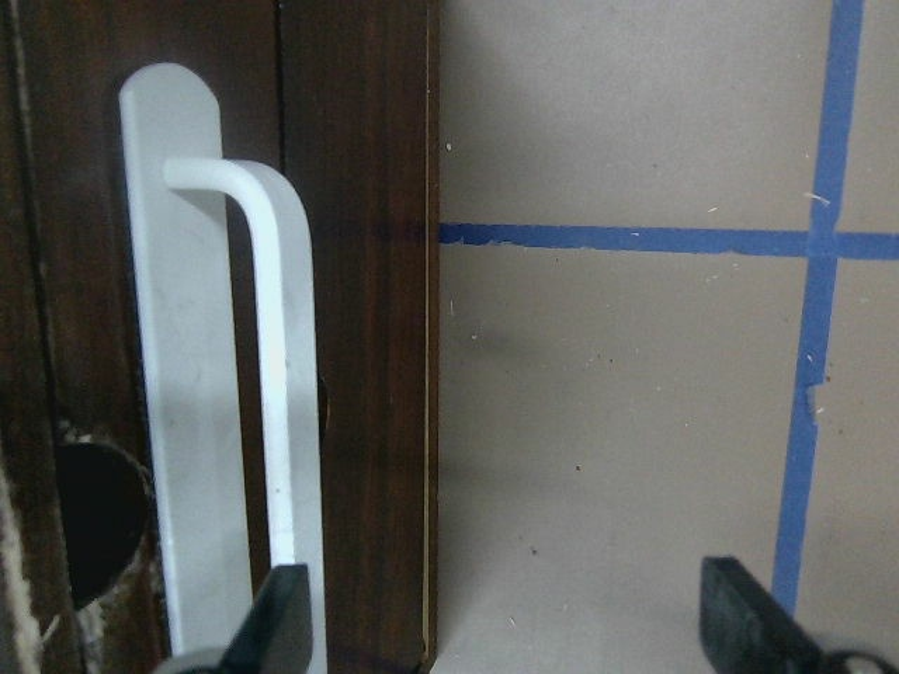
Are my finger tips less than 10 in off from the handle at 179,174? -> yep
